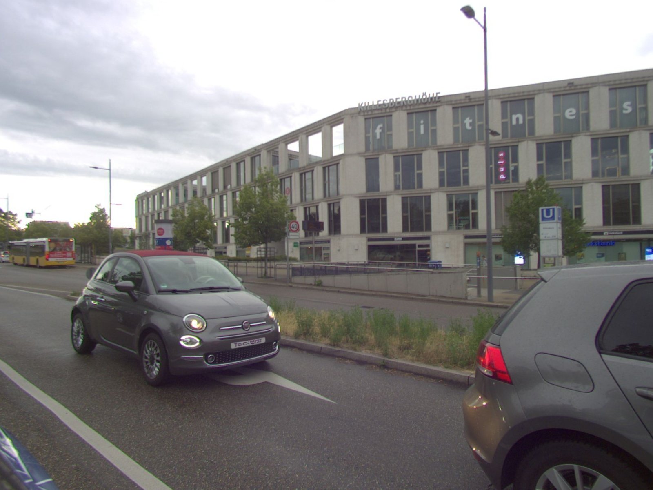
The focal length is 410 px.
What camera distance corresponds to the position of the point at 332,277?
19.3m

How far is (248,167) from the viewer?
5607cm

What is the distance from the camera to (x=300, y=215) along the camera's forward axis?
46.7 metres

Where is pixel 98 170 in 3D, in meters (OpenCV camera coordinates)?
(-21.79, -6.90, 39.35)

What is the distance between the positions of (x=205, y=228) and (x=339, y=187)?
16.3 metres

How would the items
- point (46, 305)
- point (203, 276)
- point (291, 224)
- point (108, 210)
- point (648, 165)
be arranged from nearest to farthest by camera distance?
point (203, 276) < point (46, 305) < point (291, 224) < point (648, 165) < point (108, 210)

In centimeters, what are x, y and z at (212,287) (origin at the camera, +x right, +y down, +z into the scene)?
(-144, 52, 520)

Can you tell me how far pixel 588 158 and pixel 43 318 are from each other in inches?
1525

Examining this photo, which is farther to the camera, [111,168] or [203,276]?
[111,168]

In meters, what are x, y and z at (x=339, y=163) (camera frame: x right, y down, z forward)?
(1.36, -8.14, 41.66)

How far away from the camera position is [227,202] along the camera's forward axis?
6075cm

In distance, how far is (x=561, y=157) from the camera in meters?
34.8

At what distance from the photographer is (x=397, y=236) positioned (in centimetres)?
3899

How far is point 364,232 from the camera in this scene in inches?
1588

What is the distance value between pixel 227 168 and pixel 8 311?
5270cm

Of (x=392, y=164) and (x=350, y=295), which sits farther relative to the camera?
(x=392, y=164)

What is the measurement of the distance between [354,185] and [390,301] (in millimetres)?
26580

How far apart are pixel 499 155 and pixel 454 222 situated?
699 centimetres

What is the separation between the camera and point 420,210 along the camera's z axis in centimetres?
3888

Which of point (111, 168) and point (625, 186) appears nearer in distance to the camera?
point (625, 186)

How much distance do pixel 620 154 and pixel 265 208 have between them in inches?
1188

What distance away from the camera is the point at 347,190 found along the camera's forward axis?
40.7 meters

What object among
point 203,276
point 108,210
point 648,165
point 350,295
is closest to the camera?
point 203,276
